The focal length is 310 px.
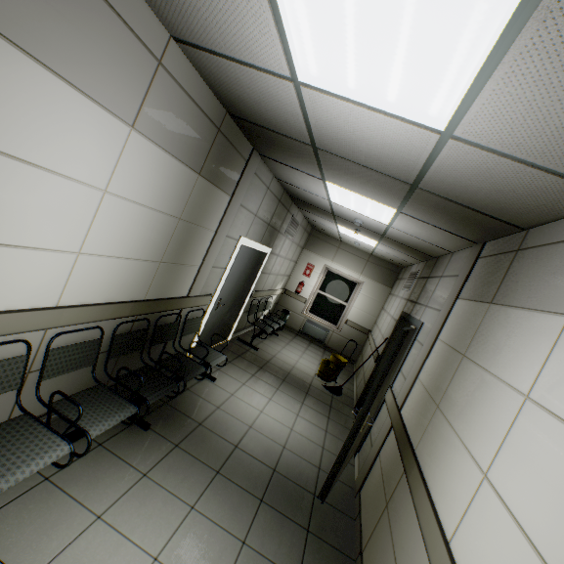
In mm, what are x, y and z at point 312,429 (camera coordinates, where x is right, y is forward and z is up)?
(467, 4787, -2231)

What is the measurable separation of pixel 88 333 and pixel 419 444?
10.1 feet

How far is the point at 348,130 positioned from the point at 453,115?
84 cm

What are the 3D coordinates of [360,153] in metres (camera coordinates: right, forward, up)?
(0.67, 2.62, 1.10)

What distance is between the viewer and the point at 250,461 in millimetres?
3528

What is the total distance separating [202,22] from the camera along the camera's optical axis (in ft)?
6.04

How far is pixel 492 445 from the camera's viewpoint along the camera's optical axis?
180 centimetres

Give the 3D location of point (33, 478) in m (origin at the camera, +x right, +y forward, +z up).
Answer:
(-1.80, 2.37, -1.42)

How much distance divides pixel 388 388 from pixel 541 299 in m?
2.76

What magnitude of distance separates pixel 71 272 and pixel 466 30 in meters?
2.72

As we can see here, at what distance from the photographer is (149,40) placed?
2069mm

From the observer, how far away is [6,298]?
6.65 feet

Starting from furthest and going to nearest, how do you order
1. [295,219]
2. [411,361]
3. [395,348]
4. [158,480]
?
[295,219], [411,361], [395,348], [158,480]

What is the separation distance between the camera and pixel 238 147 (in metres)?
3.70

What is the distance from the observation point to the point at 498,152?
175 cm

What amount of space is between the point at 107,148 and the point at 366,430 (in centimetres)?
463

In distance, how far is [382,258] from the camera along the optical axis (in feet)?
29.8

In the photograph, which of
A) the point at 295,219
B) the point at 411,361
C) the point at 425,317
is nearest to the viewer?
the point at 411,361

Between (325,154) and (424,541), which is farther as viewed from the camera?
(325,154)

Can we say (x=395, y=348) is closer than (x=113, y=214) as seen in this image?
No

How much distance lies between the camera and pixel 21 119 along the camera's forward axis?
165 centimetres

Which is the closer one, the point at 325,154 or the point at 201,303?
the point at 325,154

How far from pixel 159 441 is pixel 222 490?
793mm
